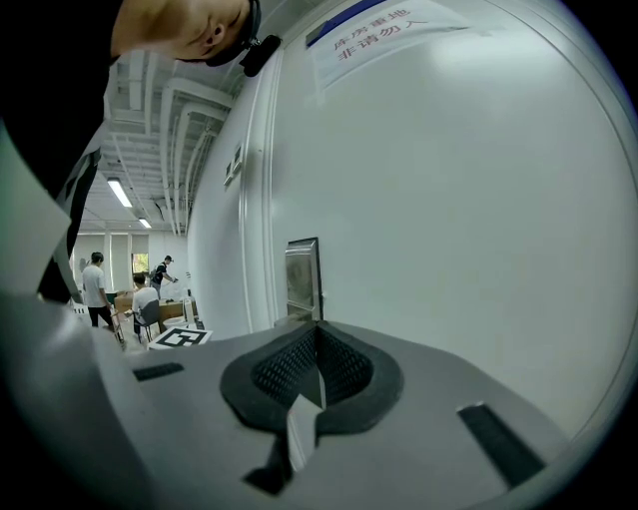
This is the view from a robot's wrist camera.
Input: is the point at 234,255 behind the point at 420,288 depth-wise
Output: Yes.
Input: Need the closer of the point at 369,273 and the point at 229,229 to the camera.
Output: point at 369,273
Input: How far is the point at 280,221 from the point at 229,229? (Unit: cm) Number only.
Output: 35.8
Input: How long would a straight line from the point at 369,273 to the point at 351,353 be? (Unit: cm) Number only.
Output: 11.1
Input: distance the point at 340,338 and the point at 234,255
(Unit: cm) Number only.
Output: 51.0
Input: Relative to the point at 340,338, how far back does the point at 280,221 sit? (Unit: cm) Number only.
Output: 20.5
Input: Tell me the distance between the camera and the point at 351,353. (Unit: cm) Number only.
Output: 7.1
